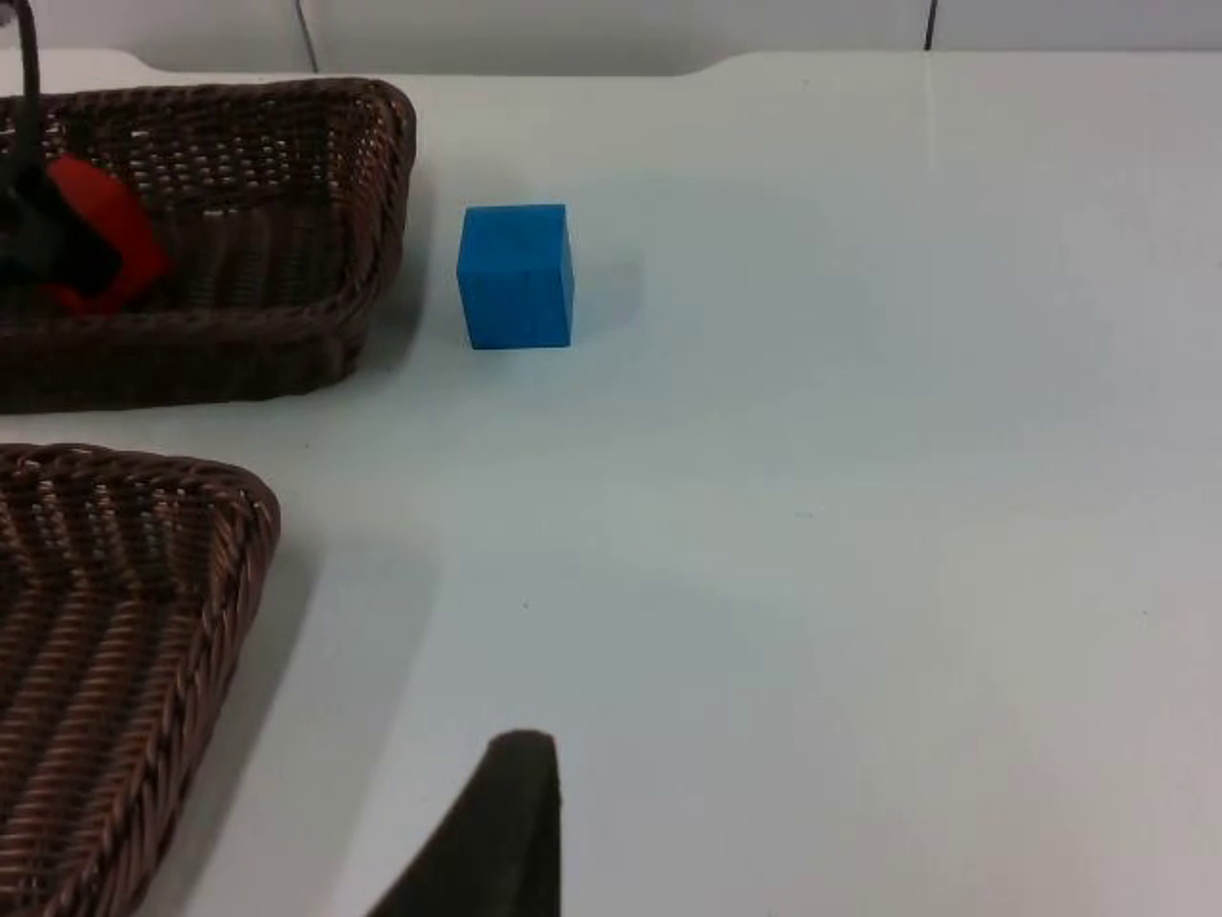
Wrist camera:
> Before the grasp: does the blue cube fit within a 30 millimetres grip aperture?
no
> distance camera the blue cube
about 536 millimetres
